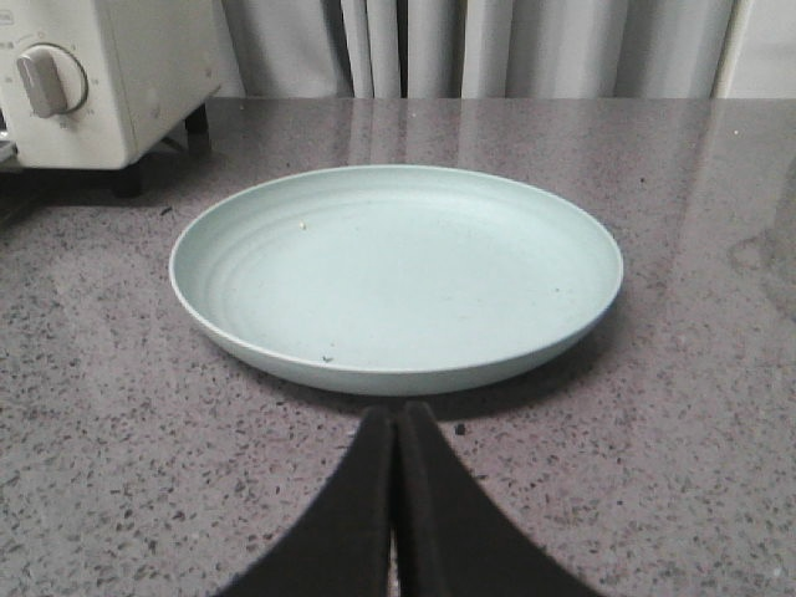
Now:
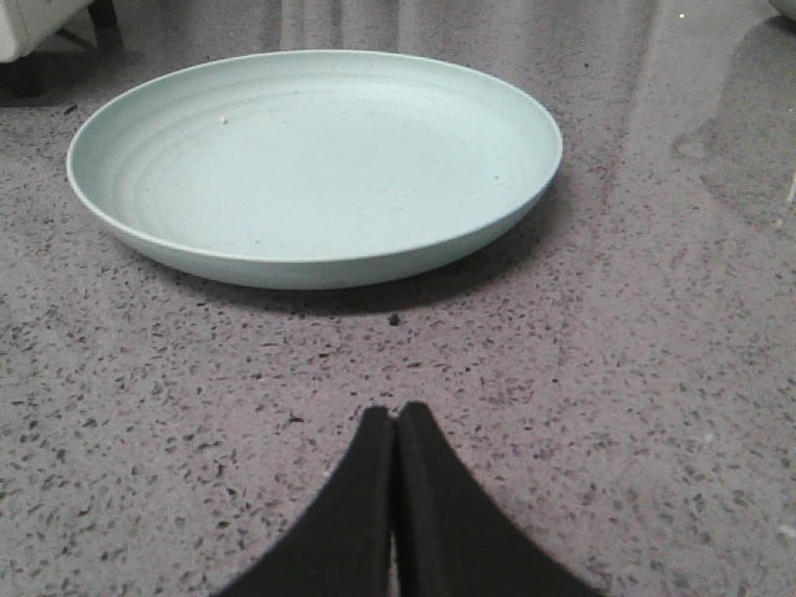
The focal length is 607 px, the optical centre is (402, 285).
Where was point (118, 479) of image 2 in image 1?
[204, 573]
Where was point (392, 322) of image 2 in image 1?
[458, 432]
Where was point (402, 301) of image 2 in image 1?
[467, 410]
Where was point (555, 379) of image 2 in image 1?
[620, 502]
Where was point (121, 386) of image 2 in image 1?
[207, 481]
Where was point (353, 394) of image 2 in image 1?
hidden
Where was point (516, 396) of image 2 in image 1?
[582, 516]
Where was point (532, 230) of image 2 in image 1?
[593, 345]
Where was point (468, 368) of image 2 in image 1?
[533, 484]
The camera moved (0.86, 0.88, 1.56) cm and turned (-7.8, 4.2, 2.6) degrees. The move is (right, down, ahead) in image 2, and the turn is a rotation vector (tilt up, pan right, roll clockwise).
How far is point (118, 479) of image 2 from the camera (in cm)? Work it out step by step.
In image 1: (204, 573)
Lens distortion: small
Corrected for the turn = (204, 573) rotated by (7.8, -4.2, -2.6) degrees = (177, 492)
Disparity in x = 177 - 118 = 59 px
Pixels from centre = 177 - 402 = -225 px
Depth = (focal length × move right - pixels from centre × move ahead) / disparity = (607 × 0.86 - (-225) × 1.56) / 59 = (522.02 - (-351)) / 59 = 873.02 / 59 = 14.8 cm
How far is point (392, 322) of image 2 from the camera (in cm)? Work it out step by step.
In image 1: (458, 432)
Lens distortion: small
Corrected for the turn = (458, 432) rotated by (7.8, -4.2, -2.6) degrees = (417, 345)
Disparity in x = 417 - 392 = 25 px
Pixels from centre = 417 - 402 = 15 px
Depth = (focal length × move right - pixels from centre × move ahead) / disparity = (607 × 0.86 - 15 × 1.56) / 25 = (522.02 - 23.4) / 25 = 498.62 / 25 = 19.9 cm
